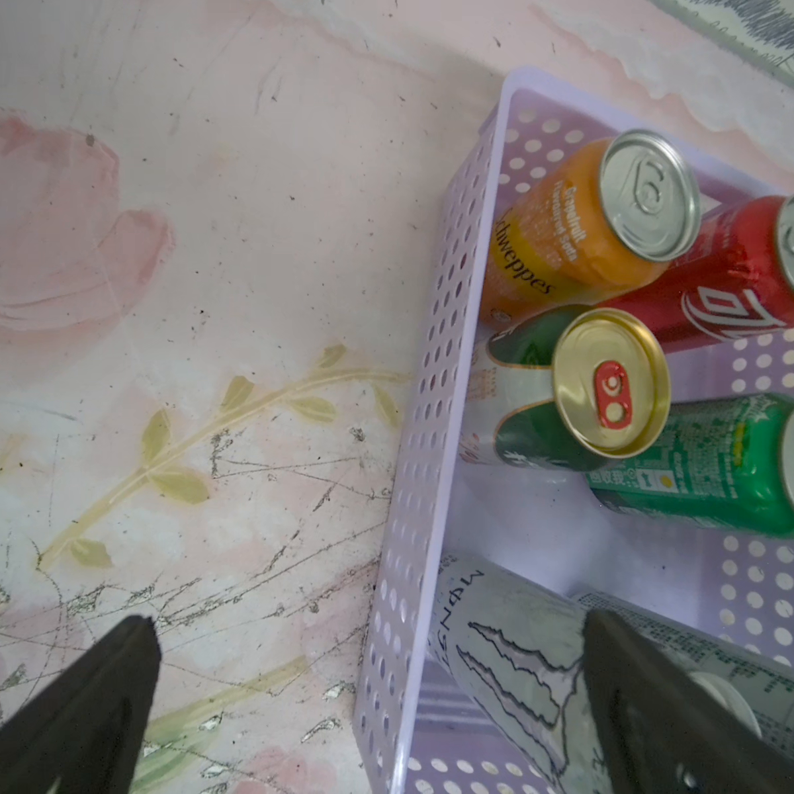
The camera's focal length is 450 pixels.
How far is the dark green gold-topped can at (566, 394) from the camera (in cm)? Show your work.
Actual span ≈ 6.0 cm
Edge pixels: (561, 467), (574, 306)
Apparent span = √((574 - 561)² + (467 - 306)²) = 162 px
Distance = focal length · actual span / apparent span = 450 · 6.0 / 162 = 16.7 cm
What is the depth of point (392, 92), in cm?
29.3
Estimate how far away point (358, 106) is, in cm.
28.5
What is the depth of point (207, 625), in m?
0.228
